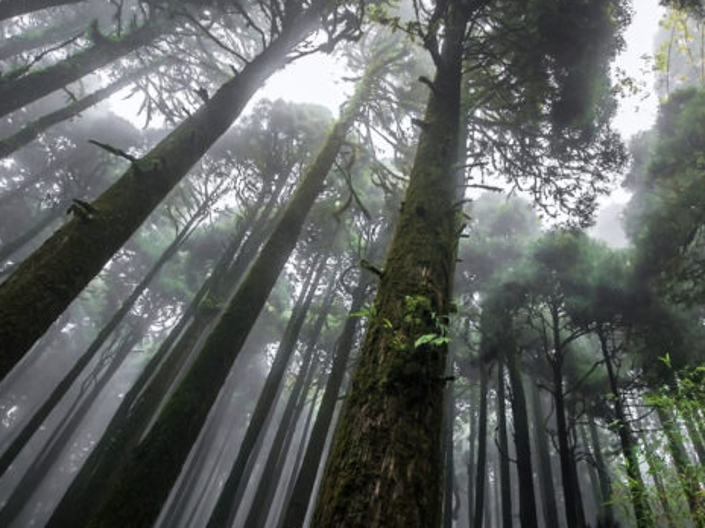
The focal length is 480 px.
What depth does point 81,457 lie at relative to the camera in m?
36.3

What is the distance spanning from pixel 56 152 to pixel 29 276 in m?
19.4

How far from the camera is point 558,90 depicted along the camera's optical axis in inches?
298

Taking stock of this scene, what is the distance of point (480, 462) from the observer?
33.6ft

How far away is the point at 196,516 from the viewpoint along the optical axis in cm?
2762

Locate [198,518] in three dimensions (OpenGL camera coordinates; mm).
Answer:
(-8355, -14599, -28452)

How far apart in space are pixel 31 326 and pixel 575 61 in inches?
311

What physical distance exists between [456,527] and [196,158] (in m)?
31.2

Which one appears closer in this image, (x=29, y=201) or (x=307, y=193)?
(x=307, y=193)

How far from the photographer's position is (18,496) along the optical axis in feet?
51.2

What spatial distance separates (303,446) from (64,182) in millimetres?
14042

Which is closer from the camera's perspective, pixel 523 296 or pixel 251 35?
pixel 523 296

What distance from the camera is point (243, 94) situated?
838 centimetres

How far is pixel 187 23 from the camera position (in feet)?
41.6

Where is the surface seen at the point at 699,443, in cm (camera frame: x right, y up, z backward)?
(514, -266, -613)

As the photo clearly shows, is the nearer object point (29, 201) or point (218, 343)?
point (218, 343)

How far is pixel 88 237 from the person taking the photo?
573cm

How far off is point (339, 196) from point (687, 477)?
10.7m

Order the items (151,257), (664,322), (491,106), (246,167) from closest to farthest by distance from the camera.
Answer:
(491,106) → (664,322) → (246,167) → (151,257)

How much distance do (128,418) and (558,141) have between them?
35.1 ft

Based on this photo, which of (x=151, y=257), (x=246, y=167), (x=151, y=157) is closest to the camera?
(x=151, y=157)

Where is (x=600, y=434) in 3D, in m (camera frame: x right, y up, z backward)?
(8.81, -6.01, -15.19)

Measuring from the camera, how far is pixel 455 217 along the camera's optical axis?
4.52 metres
